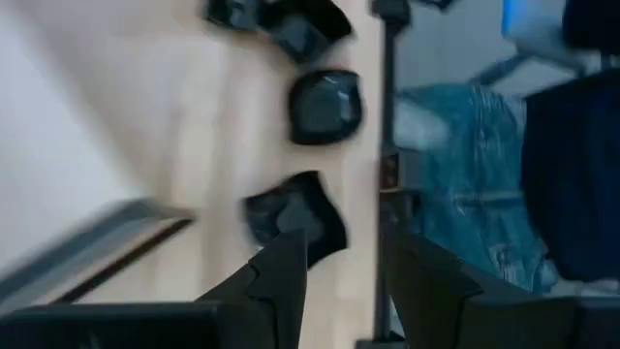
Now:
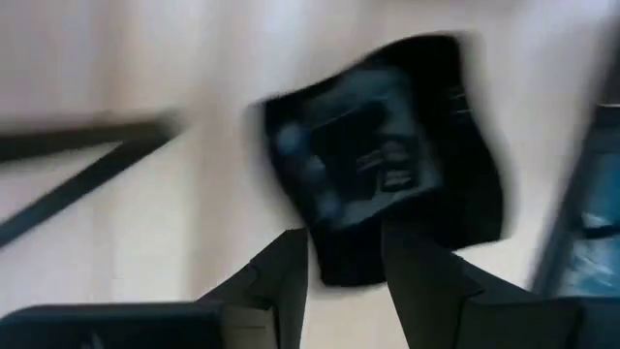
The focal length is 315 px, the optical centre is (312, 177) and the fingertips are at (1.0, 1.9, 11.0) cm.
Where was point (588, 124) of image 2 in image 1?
[379, 202]
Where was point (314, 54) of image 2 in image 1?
[262, 174]
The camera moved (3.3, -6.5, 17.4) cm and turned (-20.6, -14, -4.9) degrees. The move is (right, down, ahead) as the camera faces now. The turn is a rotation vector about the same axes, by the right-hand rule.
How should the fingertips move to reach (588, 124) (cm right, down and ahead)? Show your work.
Match in image 1: (379, 202)
Lens distortion: small
Without the rotation = (379, 202) rotated by (20.6, 14, 4.9) degrees = (473, 93)
Parallax in x = 473 − 588 = -115 px
Pixels from centre = 473 − 312 = 161 px
Depth = (focal length × move right − pixels from centre × move ahead) / parallax = (315 × 3.3 − 161 × 17.4) / (-115) = (1039.5 − 2801.4) / (-115) = -1761.9 / (-115) = 15.3 cm
Right of the camera ≈ 13.6 cm
Down from the camera ≈ -2.6 cm
From the fingertips = (right, down, depth) − fingertips = (13.6, -2.6, 15.3) − (1.0, 1.9, 11.0) = (12.6, -4.5, 4.3) cm
Between the fingers? no
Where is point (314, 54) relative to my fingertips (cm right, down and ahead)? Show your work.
Match in image 1: (262, 174)
Lens distortion: small
Without the rotation = (262, 174) rotated by (20.6, 14, 4.9) degrees = (345, 54)
Parallax in x = 345 − 314 = 31 px
Pixels from centre = 345 − 312 = 33 px
Depth = (focal length × move right − pixels from centre × move ahead) / parallax = (315 × 3.3 − 33 × 17.4) / 31 = (1039.5 − 574.2) / 31 = 465.3 / 31 = 15.0 cm
Right of the camera = (x − centre x) × depth / focal length = (314 − 312) × 15.0 / 315 = 0.1 cm
Down from the camera = (y − centre y) × depth / focal length = (54 − 177) × 15.0 / 315 = -5.9 cm
From the fingertips = (right, down, depth) − fingertips = (0.1, -5.9, 15.0) − (1.0, 1.9, 11.0) = (-0.9, -7.8, 4.0) cm
Between the fingers? no
